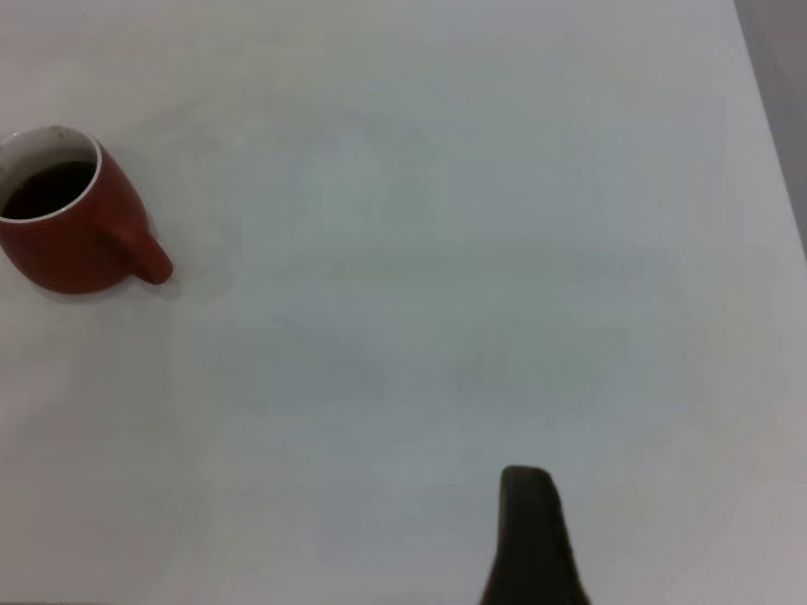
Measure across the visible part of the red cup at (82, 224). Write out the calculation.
Real size: about 11.3 cm
Opposite edges: (71, 128), (90, 291)
Size in pixels = sqrt((90 - 71)^2 + (291 - 128)^2) = 164 px
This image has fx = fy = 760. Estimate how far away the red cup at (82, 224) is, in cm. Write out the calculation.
Distance = focal length * real size / size in pixels = 760 * 11.3 / 164 = 52.4 cm
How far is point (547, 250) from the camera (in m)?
0.576
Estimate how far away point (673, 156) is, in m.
0.621
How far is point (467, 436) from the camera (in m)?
0.503
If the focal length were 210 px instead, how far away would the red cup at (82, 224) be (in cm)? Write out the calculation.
Distance = focal length * real size / size in pixels = 210 * 11.3 / 164 = 14.5 cm
